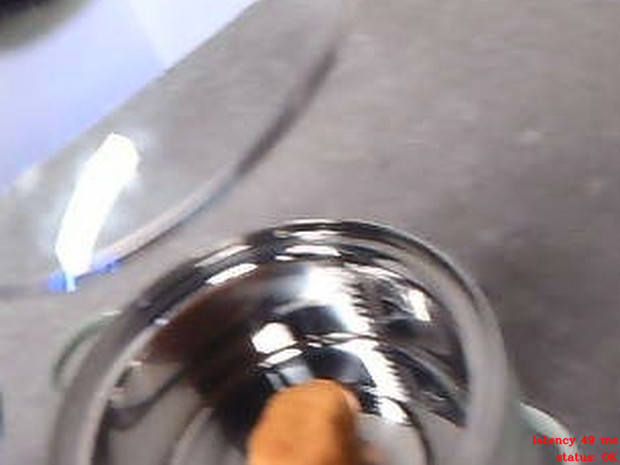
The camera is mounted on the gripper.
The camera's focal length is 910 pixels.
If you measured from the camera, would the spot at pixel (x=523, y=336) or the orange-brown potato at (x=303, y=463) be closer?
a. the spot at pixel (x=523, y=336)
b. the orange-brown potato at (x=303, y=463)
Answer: b. the orange-brown potato at (x=303, y=463)
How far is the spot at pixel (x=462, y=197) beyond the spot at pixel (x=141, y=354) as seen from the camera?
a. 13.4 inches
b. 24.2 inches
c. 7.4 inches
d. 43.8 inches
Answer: c. 7.4 inches
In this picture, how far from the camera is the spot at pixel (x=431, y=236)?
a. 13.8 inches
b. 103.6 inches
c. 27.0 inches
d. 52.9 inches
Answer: c. 27.0 inches
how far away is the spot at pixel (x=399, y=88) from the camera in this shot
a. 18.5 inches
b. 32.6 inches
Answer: b. 32.6 inches
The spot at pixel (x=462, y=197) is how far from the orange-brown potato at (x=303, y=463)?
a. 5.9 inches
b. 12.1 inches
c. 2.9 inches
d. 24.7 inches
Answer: b. 12.1 inches
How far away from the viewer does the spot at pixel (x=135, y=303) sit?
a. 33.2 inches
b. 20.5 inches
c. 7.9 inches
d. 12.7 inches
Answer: b. 20.5 inches
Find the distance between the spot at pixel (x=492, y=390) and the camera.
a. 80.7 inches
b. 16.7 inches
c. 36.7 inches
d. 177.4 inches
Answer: b. 16.7 inches
